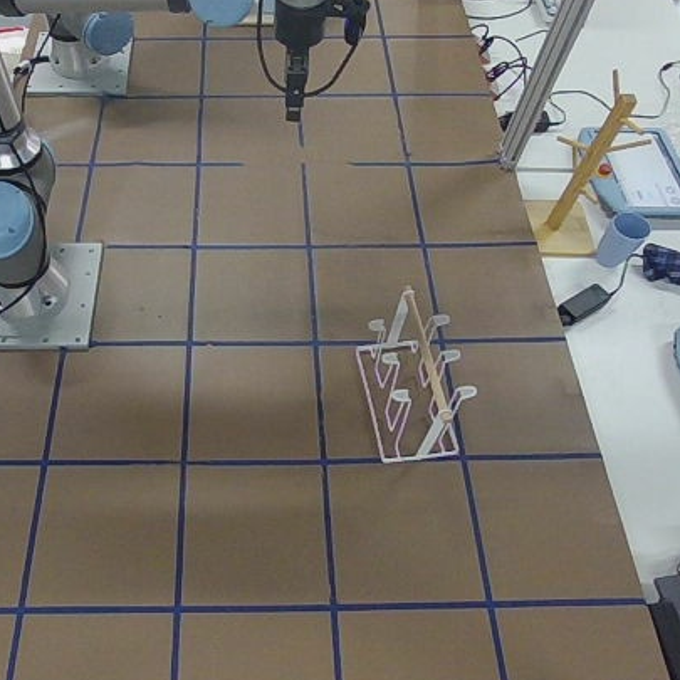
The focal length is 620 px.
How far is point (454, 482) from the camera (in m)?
1.037
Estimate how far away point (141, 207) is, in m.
1.353
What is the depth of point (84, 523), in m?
1.011
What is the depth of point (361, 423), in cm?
109.3
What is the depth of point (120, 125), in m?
1.495
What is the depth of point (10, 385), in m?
1.138
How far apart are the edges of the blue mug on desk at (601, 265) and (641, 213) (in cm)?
12.5
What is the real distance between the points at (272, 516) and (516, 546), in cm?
38.9
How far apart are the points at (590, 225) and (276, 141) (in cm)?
74.3
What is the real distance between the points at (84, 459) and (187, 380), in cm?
22.9
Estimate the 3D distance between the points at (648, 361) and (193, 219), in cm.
97.7
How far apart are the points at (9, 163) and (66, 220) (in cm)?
28.0
